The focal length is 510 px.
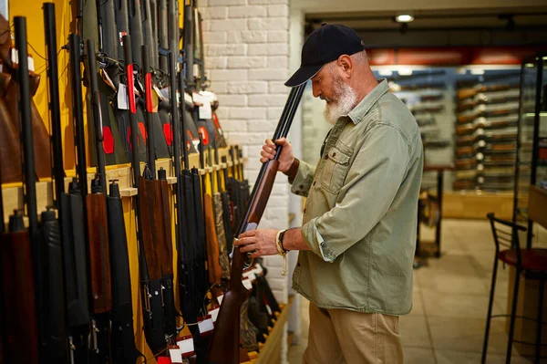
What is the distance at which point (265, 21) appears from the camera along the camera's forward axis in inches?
126

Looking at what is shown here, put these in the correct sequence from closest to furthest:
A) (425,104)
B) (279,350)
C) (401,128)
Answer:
(401,128)
(279,350)
(425,104)

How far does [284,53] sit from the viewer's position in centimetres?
321

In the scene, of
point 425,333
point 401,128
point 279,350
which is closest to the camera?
point 401,128

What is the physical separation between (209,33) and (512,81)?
21.3ft

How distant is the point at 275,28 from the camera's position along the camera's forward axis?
10.5 feet

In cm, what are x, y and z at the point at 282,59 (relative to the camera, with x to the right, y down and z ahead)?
(6, -78, 321)

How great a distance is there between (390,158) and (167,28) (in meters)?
1.45

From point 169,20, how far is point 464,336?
3.13 m

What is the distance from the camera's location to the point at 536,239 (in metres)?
5.10

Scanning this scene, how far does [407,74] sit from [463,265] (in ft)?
11.9

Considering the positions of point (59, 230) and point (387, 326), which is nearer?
point (59, 230)

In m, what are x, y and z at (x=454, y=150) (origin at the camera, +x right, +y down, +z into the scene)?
(3.08, -0.53, 8.61)

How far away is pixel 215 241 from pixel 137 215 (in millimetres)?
677

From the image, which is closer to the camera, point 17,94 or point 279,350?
point 17,94

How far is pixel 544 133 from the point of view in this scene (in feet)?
14.3

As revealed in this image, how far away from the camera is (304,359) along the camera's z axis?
7.21 ft

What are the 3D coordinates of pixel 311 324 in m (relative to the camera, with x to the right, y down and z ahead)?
(0.16, 0.61, 2.18)

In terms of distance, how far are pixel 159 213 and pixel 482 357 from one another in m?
2.69

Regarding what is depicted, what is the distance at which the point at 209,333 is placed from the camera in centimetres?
222

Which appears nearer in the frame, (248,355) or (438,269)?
(248,355)

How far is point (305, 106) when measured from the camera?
28.2ft

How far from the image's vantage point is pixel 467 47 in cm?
750
